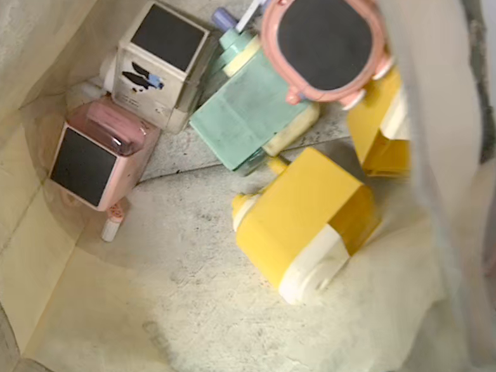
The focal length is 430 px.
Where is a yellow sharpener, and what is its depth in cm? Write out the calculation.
Position in the image: (310, 219)
Edge pixels: (257, 266), (345, 170)
Span in pixels = sqrt((345 - 257)^2 + (266 - 170)^2) = 130 px
Real span: about 8.3 cm
Distance from the camera = focal length * real span / span in pixels = 430 * 8.3 / 130 = 27.5 cm
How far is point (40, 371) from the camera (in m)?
0.235
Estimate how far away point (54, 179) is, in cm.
33.3
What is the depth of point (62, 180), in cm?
33.2
